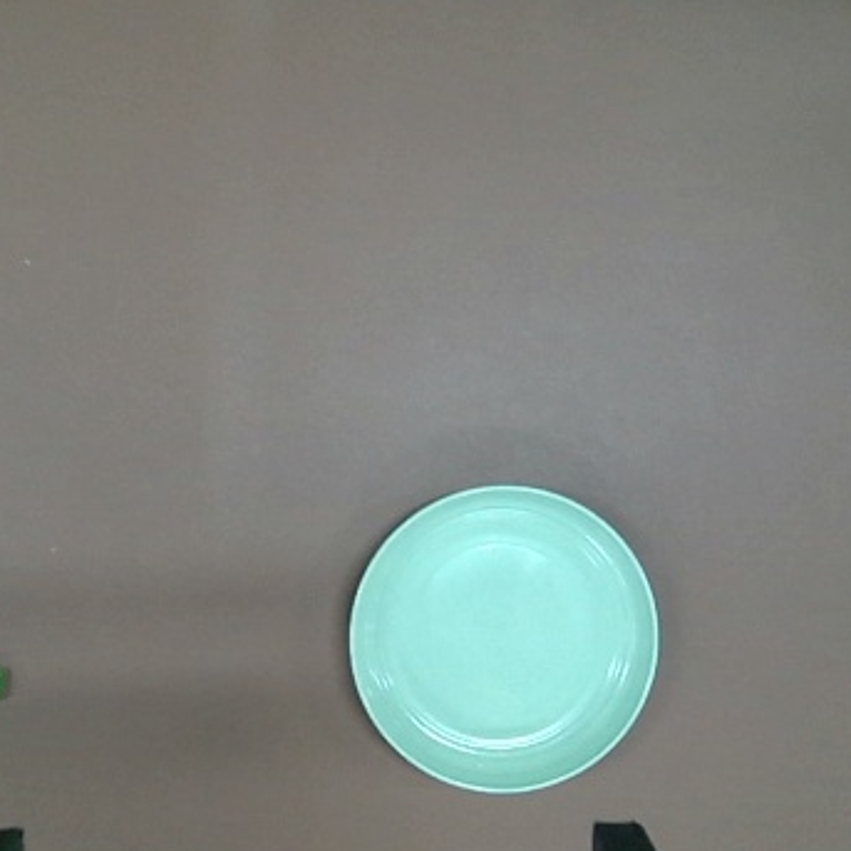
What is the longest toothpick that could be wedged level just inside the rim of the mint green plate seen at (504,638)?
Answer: 185 mm
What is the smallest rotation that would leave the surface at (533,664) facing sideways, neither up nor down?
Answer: 89 degrees
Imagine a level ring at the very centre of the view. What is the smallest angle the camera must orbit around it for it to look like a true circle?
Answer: 4 degrees
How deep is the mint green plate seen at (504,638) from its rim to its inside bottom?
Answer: 18 mm
